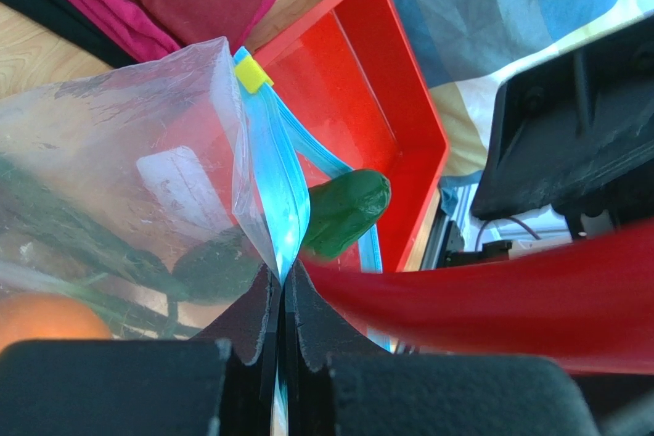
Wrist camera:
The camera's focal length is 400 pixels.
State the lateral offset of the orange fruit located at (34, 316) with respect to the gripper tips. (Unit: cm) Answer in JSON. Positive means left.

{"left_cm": 14.2}

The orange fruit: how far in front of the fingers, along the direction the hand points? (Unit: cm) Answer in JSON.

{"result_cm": 1.9}

